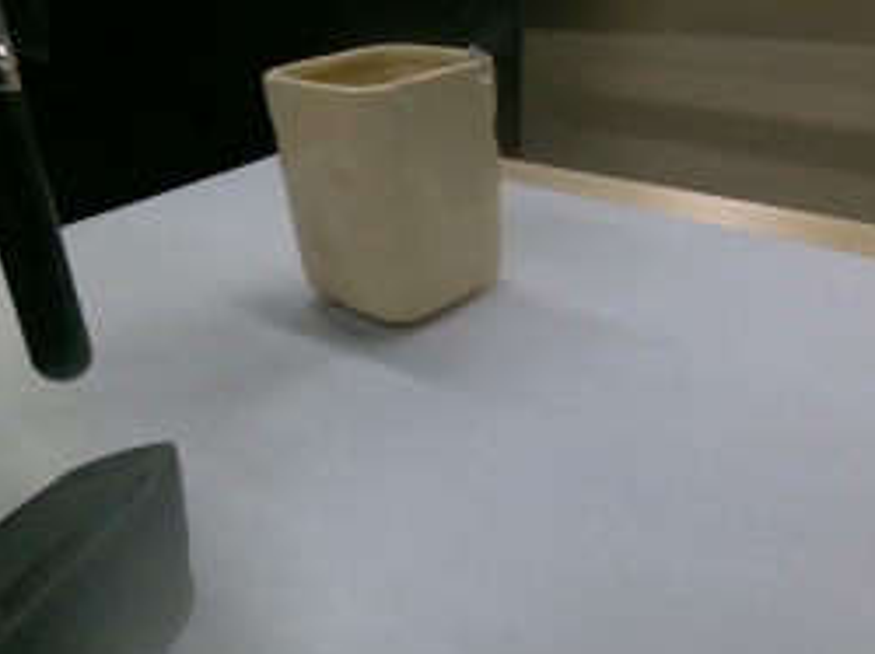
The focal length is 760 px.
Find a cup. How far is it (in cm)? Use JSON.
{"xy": [383, 110], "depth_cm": 29.9}
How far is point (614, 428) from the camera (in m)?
0.28
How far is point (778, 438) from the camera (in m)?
0.27
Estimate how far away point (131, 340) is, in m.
0.37
